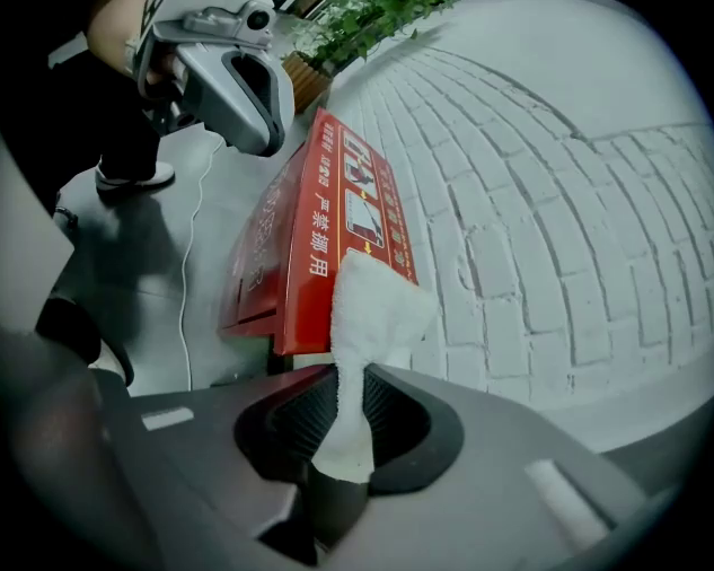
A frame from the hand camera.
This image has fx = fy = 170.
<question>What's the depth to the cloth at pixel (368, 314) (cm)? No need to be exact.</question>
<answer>The cloth at pixel (368, 314) lies at roughly 11 centimeters from the camera.</answer>
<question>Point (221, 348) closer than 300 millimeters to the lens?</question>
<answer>No.</answer>
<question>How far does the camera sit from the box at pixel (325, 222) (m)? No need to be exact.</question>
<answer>The box at pixel (325, 222) sits 0.15 meters from the camera.</answer>
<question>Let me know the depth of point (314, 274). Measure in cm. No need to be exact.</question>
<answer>Measured from the camera, point (314, 274) is 13 centimeters away.</answer>
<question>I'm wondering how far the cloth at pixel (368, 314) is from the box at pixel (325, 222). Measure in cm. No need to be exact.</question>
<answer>The estimated distance from the cloth at pixel (368, 314) to the box at pixel (325, 222) is 9 centimeters.</answer>
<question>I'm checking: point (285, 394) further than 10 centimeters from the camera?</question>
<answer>No.</answer>
